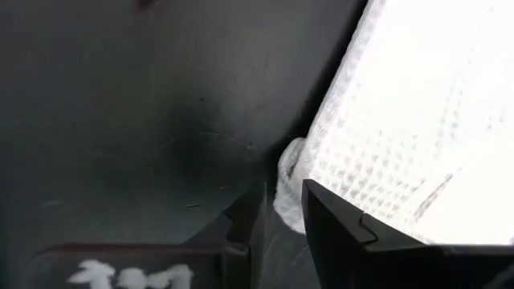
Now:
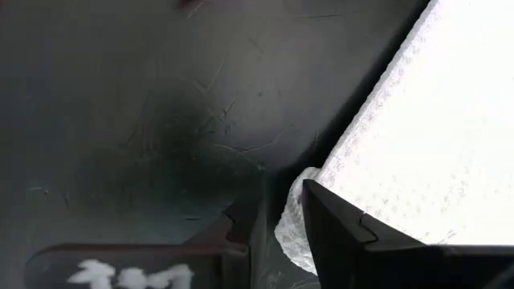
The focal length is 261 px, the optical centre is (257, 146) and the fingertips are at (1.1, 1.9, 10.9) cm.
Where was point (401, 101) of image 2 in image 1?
[372, 64]
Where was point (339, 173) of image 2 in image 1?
[323, 139]
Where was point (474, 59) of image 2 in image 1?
out of view
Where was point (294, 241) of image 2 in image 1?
[291, 209]
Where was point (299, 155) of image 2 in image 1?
[285, 129]
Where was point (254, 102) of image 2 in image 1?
[232, 86]
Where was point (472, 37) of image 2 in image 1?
out of view
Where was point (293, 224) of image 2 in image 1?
[287, 194]
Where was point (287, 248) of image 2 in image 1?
[287, 217]
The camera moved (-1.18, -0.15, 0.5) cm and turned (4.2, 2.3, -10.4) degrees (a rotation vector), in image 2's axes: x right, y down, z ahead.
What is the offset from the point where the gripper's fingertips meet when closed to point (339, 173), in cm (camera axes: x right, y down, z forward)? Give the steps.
Same point in image 1: (323, 139)
Lens distortion: small
Corrected for the turn = (323, 139) rotated by (-4.2, -2.3, 10.4) degrees = (311, 169)
Disparity in x = 311 − 339 = -28 px
Pixels from centre = 311 − 257 = 54 px
Depth = (focal length × move right − pixels from centre × move ahead) / disparity = (261 × (-1.18) − 54 × 0.5) / (-28) = (-307.98 − 27) / (-28) = -334.98 / (-28) = 12.0 cm
Right of the camera = (x − centre x) × depth / focal length = (339 − 257) × 12.0 / 261 = 3.8 cm
Down from the camera = (y − centre y) × depth / focal length = (173 − 146) × 12.0 / 261 = 1.2 cm
Offset = (right, down, depth) − fingertips = (3.8, 1.2, 12.0) − (1.1, 1.9, 10.9) = (2.7, -0.7, 1.1) cm
If I closed now, would that point be between the fingertips? maybe
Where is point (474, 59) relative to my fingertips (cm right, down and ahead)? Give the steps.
Same point in image 1: out of view, so can't triangulate
Depth ≈ 15.0 cm
Right of the camera ≈ 12.6 cm
Down from the camera ≈ -5.1 cm
Offset = (right, down, depth) − fingertips = (12.6, -5.1, 15.0) − (1.1, 1.9, 10.9) = (11.5, -7.0, 4.1) cm
If I closed now, would that point be between the fingertips? no
